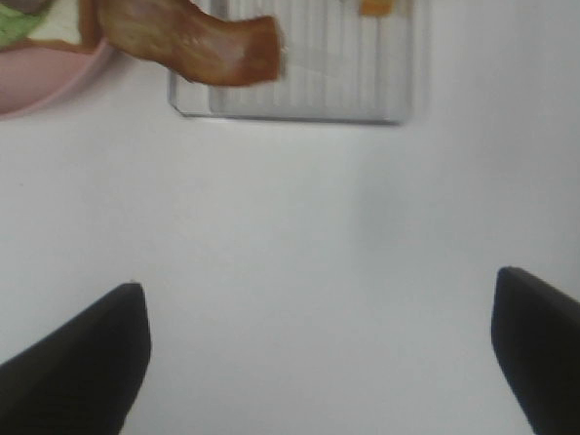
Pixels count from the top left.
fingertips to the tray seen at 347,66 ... 8.6 inches.
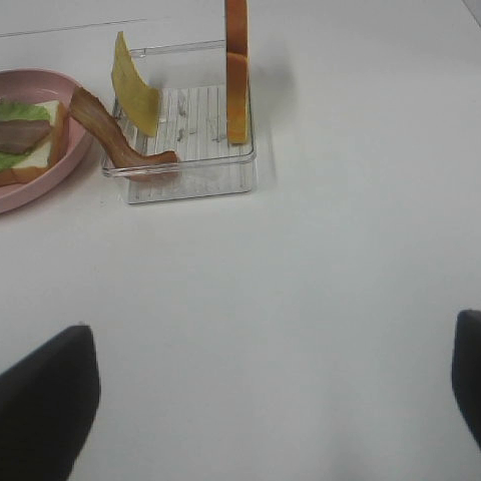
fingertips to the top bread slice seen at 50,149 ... 17.1 inches.
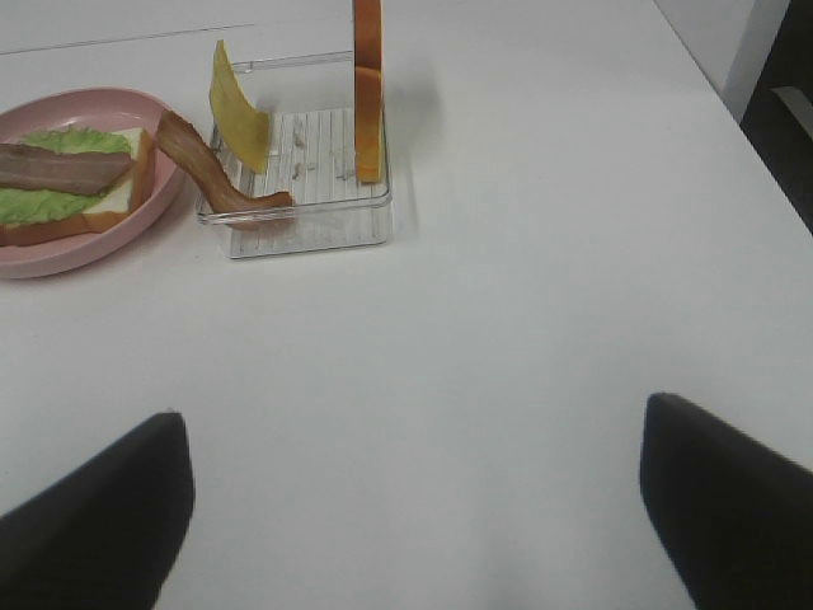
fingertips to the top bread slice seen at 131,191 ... 17.1 inches.
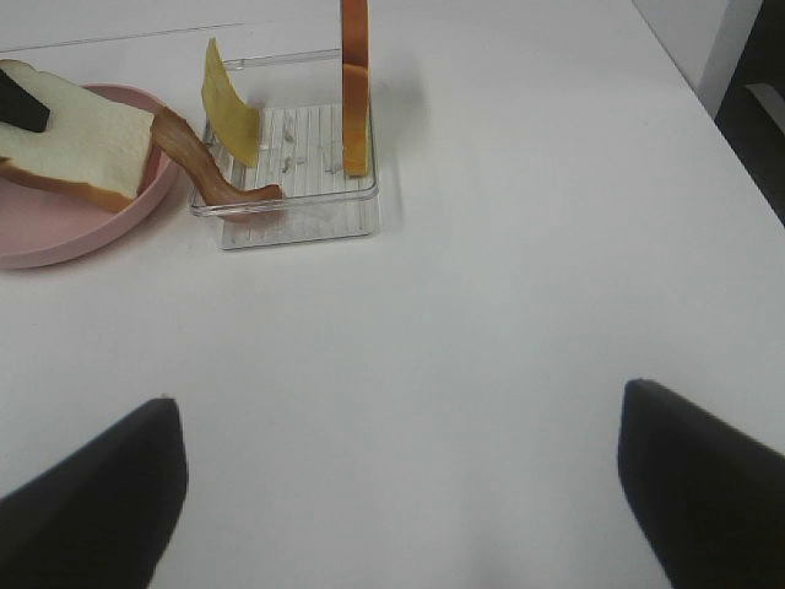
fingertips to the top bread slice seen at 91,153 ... 17.2 inches.
